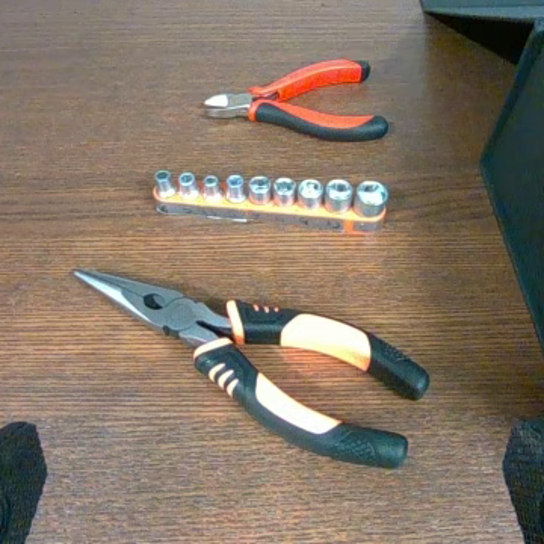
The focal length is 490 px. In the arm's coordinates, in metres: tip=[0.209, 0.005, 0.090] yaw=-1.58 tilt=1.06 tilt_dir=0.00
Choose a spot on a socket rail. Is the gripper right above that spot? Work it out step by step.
Socket rail: pixel (269, 197)
Where the gripper would land: (278, 523)
Offset right in the image ~ -0.005 m
Offset up in the image ~ 0.149 m
Image right, in the arm's axes = (cos(yaw), sin(yaw)) = (cos(-1.58), sin(-1.58)) = (-0.009, -1.000)
Image up, in the arm's axes = (-sin(yaw), cos(yaw)) = (1.000, -0.009)
Move = offset right * image right + offset up * image up = -0.005 * (-0.009, -1.000) + 0.149 * (1.000, -0.009) = (0.149, 0.004) m
Goal = tip + move = (0.209, 0.005) + (0.149, 0.004) = (0.358, 0.009) m
Length of the move = sqrt(0.149**2 + 0.004**2) = 0.149 m
Lined up (within 0.02 m)? 0.149 >= 0.02, so no
